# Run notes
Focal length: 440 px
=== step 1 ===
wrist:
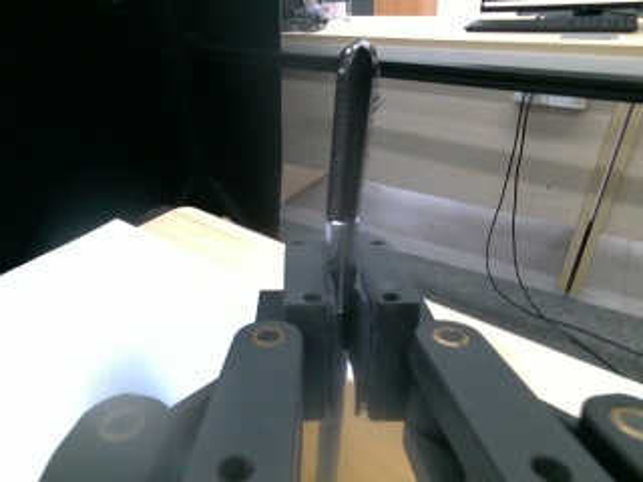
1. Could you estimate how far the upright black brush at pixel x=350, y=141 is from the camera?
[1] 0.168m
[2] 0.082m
2
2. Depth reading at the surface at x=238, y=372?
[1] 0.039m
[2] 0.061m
2
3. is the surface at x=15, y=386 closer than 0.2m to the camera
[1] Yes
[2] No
2
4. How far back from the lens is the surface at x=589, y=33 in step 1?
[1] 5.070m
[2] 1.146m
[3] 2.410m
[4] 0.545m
2
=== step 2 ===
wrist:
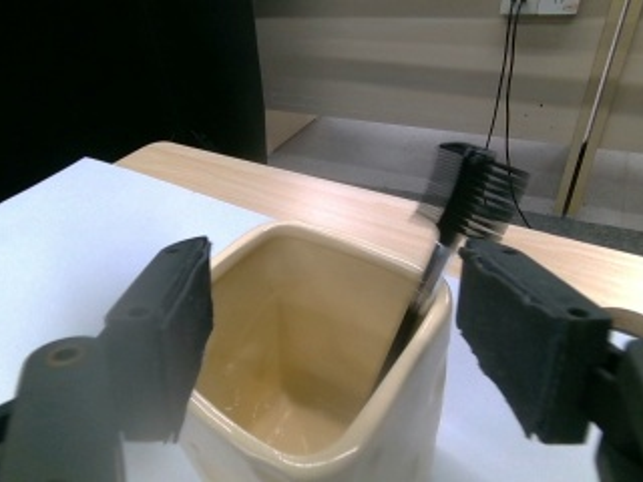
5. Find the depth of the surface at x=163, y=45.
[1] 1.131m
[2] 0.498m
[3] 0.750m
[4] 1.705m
1
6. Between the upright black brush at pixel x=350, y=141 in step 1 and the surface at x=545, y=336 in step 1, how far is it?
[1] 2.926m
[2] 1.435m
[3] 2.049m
2
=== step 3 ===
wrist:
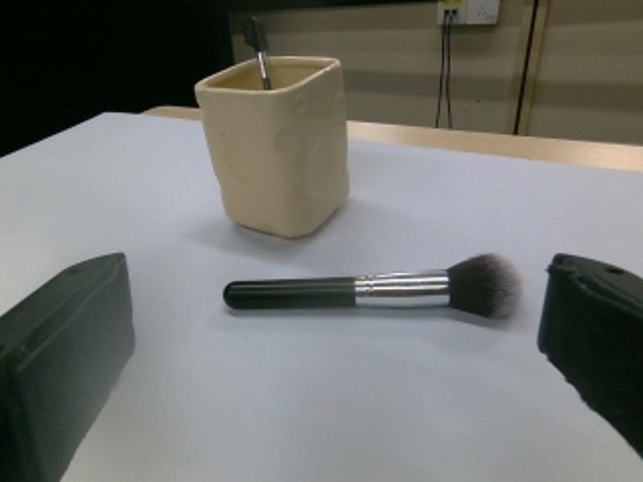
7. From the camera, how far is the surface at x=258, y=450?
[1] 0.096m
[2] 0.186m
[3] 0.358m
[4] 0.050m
2
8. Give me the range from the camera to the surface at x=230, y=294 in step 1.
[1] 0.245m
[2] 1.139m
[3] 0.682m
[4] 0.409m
4
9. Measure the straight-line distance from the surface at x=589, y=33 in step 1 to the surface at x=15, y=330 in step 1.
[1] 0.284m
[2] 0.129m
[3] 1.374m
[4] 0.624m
3
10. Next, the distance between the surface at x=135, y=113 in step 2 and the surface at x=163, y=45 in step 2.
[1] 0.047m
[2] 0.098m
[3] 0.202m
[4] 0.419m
3
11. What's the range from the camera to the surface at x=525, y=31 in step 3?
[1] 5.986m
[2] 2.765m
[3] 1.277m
3
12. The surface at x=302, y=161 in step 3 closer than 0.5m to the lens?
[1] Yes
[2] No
1
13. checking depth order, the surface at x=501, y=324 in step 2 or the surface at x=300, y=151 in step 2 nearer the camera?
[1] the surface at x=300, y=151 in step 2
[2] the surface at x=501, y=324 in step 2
2
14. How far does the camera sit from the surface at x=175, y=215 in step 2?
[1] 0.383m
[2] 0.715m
1
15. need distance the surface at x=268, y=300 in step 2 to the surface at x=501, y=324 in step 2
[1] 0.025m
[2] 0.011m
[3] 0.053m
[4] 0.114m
4
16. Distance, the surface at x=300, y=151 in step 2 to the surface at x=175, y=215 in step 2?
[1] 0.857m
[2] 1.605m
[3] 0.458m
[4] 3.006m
2
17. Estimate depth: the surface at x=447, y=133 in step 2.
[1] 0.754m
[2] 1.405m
2
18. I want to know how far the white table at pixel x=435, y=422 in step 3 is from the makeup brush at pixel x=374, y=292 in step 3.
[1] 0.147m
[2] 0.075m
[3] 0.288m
2
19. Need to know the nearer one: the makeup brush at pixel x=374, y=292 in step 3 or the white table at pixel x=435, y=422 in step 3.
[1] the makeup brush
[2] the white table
2
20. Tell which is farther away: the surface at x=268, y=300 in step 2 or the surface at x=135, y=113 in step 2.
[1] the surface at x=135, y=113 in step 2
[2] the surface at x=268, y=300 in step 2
1
